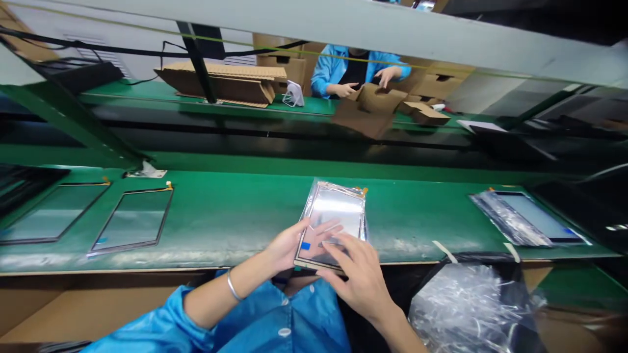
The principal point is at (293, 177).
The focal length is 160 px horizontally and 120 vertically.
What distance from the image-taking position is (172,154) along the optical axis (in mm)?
627

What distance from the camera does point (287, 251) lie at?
0.817 feet

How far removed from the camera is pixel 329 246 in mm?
261

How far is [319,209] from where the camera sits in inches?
12.10

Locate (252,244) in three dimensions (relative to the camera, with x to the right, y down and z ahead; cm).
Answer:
(-9.7, 20.8, 36.8)

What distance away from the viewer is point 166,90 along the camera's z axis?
893 mm

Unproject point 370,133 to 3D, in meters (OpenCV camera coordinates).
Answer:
(0.404, -0.310, 0.828)

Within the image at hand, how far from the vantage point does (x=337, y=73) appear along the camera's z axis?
1152 millimetres

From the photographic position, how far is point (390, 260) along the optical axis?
1.312 ft

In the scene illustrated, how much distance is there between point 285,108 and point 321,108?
0.329 m

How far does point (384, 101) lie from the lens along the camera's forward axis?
88.9 centimetres

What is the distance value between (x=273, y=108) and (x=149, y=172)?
786 mm

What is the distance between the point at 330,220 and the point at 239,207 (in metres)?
0.256

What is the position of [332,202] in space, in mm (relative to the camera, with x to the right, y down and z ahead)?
(79, 68, 325)

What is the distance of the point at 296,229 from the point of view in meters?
0.264

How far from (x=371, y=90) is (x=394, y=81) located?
0.375 meters
